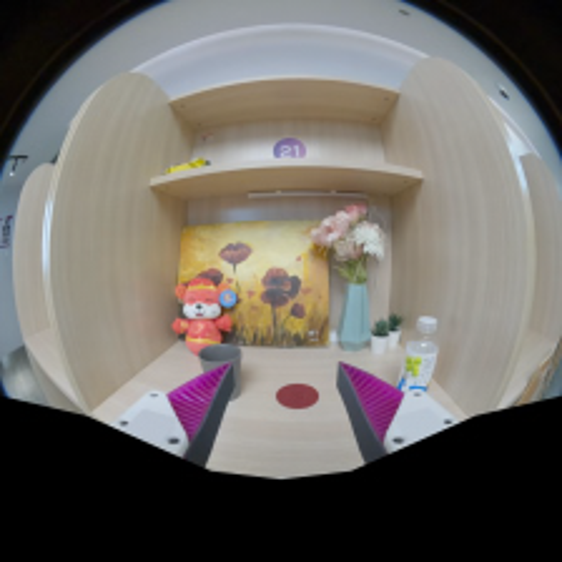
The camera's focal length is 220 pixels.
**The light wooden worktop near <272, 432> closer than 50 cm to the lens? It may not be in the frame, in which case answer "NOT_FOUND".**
yes

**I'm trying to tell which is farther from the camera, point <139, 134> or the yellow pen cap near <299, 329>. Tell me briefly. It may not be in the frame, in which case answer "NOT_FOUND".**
NOT_FOUND

